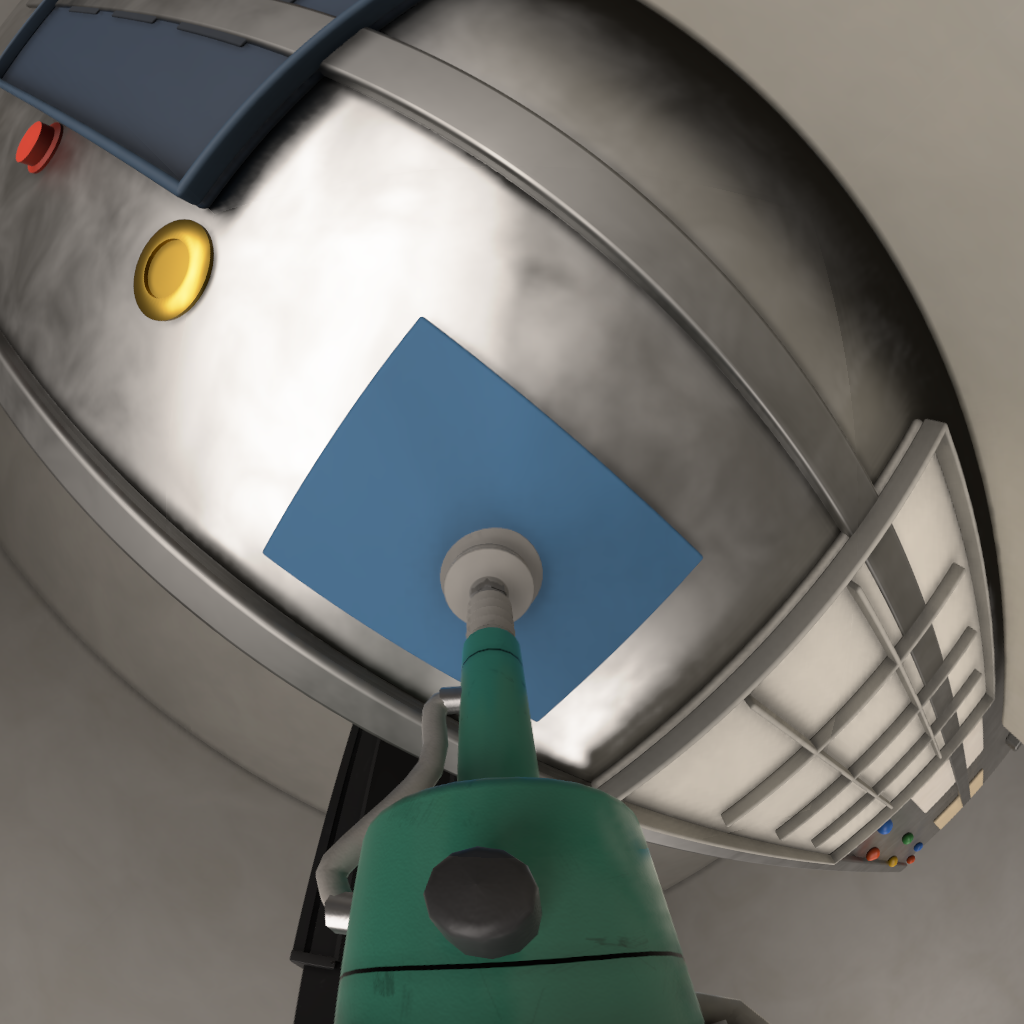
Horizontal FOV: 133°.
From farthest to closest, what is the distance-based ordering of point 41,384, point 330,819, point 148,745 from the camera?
point 148,745, point 330,819, point 41,384

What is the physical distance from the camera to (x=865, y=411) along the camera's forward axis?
17.8 centimetres

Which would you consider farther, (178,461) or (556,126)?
(178,461)

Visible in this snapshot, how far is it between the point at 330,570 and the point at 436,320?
0.363ft

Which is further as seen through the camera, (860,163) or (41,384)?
(41,384)

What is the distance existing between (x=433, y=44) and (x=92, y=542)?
1667 mm

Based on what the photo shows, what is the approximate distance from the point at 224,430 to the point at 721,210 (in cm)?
23.7

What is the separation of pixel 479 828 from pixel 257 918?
5.662ft

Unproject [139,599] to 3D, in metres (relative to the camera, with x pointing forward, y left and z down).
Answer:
(1.074, 1.236, 0.290)

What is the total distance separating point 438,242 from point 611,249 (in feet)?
0.215

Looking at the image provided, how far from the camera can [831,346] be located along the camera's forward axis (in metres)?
0.166

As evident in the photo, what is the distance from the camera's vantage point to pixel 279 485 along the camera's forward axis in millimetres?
170

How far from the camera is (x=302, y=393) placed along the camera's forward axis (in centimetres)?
15.9

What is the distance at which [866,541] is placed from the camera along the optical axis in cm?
17.5

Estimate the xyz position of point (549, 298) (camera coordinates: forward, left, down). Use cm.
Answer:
(15.6, -1.4, -8.2)

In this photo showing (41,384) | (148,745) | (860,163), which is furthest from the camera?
(148,745)

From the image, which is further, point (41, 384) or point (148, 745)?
point (148, 745)

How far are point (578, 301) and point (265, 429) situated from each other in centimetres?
13.7

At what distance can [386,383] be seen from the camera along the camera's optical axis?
15.4cm

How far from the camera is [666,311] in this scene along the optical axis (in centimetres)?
15.5

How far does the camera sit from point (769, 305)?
160 millimetres

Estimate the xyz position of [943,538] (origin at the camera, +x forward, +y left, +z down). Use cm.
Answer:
(19.8, -29.5, 1.8)

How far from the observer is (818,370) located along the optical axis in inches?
6.69
